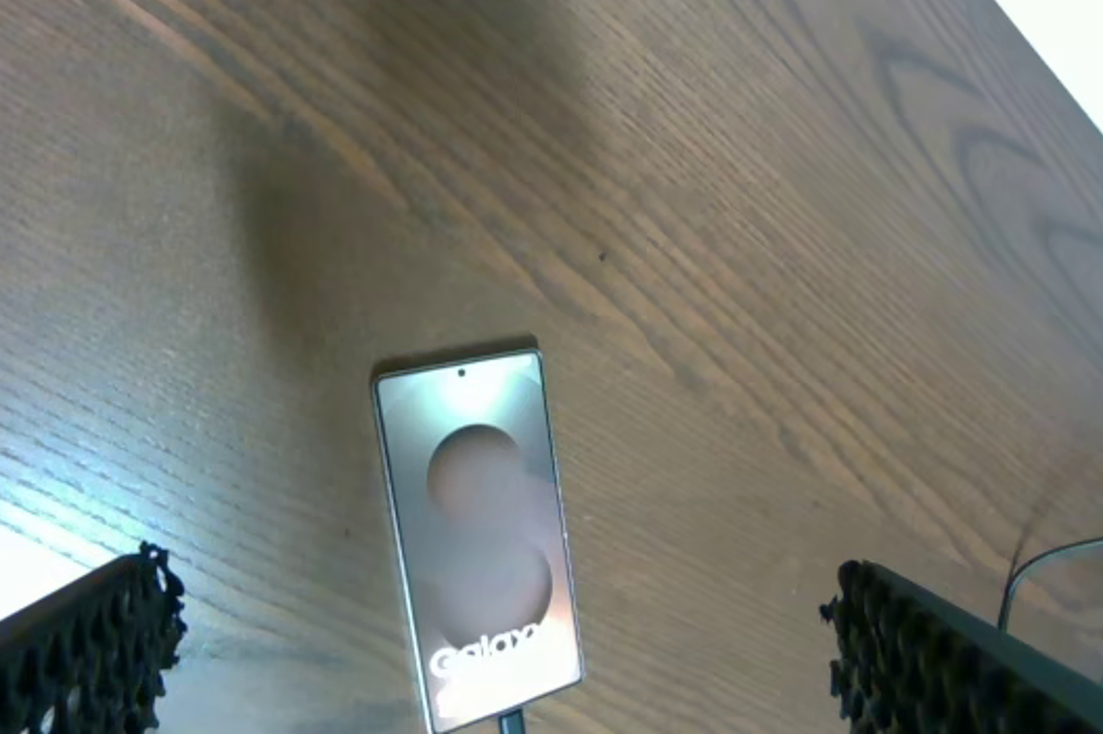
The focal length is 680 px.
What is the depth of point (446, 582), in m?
0.30
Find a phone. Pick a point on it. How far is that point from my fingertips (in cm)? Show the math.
Where the fingertips would meet: pixel (511, 599), depth ≈ 9.5 cm
Phone: pixel (463, 413), depth ≈ 29.6 cm
Forward = object depth − fingertip depth = 29.6 − 9.5 = 20.1 cm
Right of the fingertips ≈ -2.3 cm
Down from the fingertips ≈ -1.0 cm
Total distance = √(forward² + right² + down²) = √(20.1² + (-2.3)² + (-1.0)²) = 20.3 cm
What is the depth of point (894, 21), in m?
0.42
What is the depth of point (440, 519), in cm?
29.4
